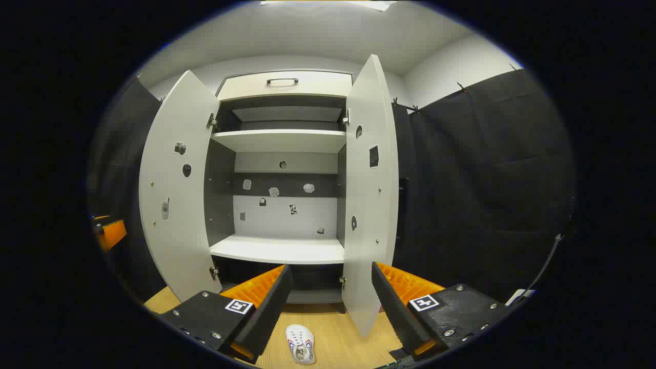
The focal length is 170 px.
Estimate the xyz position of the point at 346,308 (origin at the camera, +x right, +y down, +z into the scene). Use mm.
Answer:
(57, 462, 412)

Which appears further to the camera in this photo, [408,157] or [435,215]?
[408,157]

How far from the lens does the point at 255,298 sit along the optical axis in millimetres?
83

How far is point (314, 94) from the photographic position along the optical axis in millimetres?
494

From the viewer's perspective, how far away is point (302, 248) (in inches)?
23.25

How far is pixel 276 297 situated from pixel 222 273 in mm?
617

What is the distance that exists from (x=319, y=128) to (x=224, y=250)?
768mm

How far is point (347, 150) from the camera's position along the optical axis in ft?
1.54

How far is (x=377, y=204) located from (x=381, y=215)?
0.077 ft

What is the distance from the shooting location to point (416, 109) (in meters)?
1.10

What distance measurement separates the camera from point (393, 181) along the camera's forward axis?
0.741ft

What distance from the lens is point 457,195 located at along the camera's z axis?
77.2 cm

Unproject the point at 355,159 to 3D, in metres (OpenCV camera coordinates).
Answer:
(0.065, -0.084, 0.396)

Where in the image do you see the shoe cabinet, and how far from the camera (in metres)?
[279, 195], 0.762 metres

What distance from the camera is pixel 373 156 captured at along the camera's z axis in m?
0.28

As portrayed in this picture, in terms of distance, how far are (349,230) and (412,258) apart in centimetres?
92.1

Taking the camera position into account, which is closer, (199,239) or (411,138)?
(199,239)
